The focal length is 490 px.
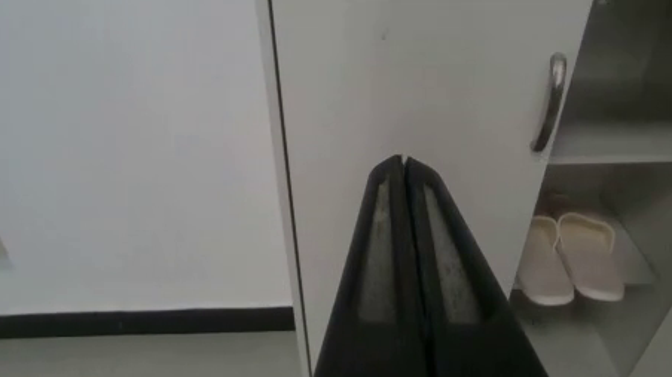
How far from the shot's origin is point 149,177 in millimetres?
732

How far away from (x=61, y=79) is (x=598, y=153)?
653 mm

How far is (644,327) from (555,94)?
45.5cm

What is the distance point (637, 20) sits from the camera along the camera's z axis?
598 mm

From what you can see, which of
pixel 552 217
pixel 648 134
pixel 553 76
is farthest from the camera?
pixel 552 217

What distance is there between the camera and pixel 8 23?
60.7cm

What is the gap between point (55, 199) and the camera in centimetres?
75.6

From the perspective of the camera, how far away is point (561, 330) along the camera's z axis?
777 millimetres

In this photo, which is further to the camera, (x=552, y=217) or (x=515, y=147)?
(x=552, y=217)

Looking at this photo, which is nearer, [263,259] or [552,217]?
[552,217]

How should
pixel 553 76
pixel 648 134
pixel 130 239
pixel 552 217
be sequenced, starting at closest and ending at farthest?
pixel 553 76
pixel 648 134
pixel 552 217
pixel 130 239

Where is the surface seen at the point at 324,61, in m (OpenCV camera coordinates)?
(-0.007, -0.089, 0.346)

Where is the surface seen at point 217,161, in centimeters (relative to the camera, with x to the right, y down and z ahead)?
(-16.9, -3.9, 71.6)

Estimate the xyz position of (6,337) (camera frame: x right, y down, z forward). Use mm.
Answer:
(-607, 277, 932)

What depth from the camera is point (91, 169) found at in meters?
0.726

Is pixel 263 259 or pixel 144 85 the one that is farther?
pixel 263 259

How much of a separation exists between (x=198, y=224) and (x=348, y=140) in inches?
18.51

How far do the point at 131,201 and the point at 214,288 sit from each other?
218 mm

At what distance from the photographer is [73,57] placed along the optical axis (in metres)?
0.629

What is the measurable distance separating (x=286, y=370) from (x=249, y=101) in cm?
49.1

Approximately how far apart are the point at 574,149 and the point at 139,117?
21.62 inches

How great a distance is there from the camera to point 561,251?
640 millimetres

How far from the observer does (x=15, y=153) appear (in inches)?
27.96
